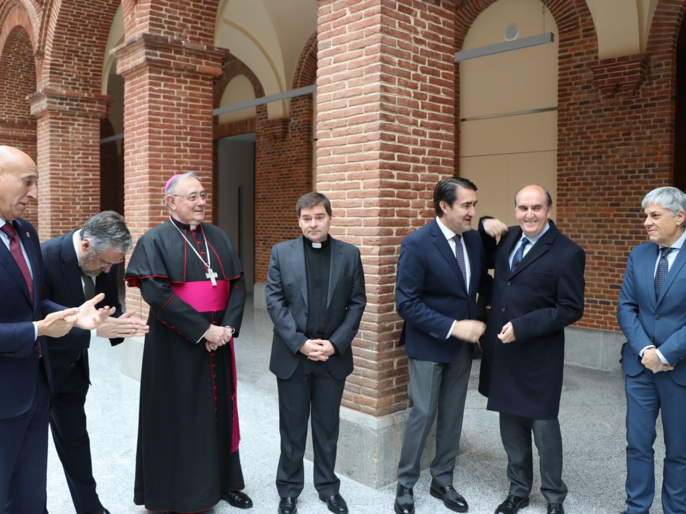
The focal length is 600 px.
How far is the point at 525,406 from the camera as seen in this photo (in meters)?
3.55

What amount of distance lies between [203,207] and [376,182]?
1190mm

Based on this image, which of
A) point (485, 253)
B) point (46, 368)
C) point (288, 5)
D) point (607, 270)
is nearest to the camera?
point (46, 368)

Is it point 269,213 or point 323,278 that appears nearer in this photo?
point 323,278

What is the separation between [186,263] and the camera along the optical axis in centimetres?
367

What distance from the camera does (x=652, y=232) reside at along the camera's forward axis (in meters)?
3.38

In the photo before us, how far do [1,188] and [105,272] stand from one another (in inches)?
38.3

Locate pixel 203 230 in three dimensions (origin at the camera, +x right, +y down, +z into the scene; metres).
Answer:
(-0.89, -0.17, 3.83)

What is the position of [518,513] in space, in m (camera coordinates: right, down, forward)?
(1.09, 1.60, 3.73)

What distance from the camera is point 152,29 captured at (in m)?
6.67

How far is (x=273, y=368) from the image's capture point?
3788 mm

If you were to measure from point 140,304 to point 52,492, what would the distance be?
3064 millimetres

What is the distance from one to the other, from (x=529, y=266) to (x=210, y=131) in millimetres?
4874

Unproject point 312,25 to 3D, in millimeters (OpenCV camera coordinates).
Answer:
(-570, -4278, 11055)

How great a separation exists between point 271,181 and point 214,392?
9.36 meters

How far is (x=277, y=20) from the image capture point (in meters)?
10.9

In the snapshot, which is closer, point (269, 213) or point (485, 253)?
point (485, 253)

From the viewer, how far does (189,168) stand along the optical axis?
23.2ft

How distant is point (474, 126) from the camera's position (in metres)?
9.35

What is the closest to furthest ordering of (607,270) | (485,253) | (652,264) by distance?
(652,264)
(485,253)
(607,270)

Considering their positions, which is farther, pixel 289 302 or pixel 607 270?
pixel 607 270

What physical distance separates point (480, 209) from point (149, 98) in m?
5.16

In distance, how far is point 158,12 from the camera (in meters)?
6.70
